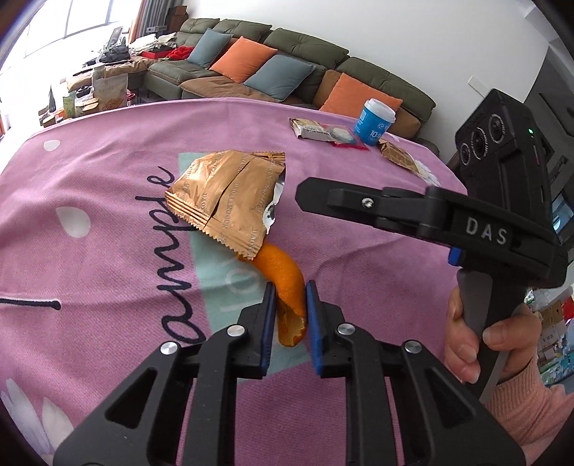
- Does the camera see point (183, 336) from a shorter distance than point (375, 347)?
- no
- What is the true 3D distance from point (360, 133) to point (155, 271) in mm?
- 345 millimeters
- What is the direct line distance between point (375, 347) and point (267, 86) in mm?
- 1548 millimeters
- How far back from the lens is point (267, 189) in mm?
- 116 millimeters
- What distance is point (360, 133) from the camera at in mm?
- 327 millimeters
- Which has the lower depth value, point (155, 271) or point (194, 239)?
- point (155, 271)
- Compute the depth of point (267, 86) in camera coordinates. Answer in mm.
- 1235 millimeters
